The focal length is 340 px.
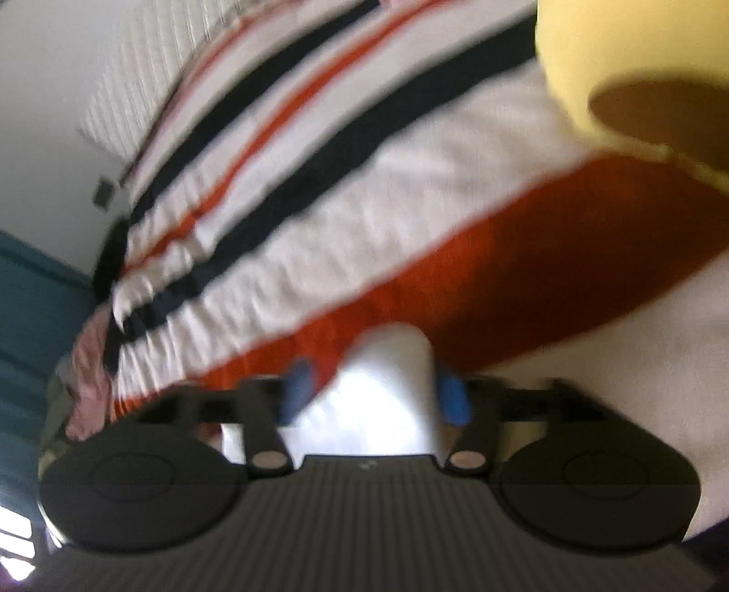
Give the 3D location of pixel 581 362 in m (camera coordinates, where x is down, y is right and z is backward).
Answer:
(0.034, 0.093, -0.128)

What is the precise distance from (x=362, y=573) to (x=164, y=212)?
858mm

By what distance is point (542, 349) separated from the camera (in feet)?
0.468

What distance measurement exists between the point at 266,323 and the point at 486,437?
10.70 inches

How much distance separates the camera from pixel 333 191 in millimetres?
306

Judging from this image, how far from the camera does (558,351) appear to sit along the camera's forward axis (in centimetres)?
13.7

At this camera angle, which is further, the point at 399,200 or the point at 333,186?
the point at 333,186

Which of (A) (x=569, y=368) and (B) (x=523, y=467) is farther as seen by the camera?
(A) (x=569, y=368)

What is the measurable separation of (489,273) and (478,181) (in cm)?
6.8

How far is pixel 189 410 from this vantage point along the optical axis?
0.247 ft

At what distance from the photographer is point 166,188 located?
2.315 ft

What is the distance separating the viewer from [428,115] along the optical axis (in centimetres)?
26.2

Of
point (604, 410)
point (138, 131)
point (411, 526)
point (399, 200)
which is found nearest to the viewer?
point (411, 526)

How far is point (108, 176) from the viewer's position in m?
1.033

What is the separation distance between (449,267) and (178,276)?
0.491 meters

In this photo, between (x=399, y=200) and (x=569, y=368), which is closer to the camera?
(x=569, y=368)

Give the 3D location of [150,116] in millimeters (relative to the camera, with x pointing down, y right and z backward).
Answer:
(-548, -719, -836)

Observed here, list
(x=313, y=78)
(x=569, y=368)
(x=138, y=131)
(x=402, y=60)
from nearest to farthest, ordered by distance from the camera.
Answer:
(x=569, y=368), (x=402, y=60), (x=313, y=78), (x=138, y=131)

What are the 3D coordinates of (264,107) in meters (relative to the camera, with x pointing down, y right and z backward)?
(-0.303, -0.183, -0.507)

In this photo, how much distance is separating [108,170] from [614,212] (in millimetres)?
1531

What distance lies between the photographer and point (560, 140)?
0.566ft

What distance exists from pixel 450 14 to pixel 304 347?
14.70 inches

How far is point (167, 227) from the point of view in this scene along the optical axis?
2.225ft
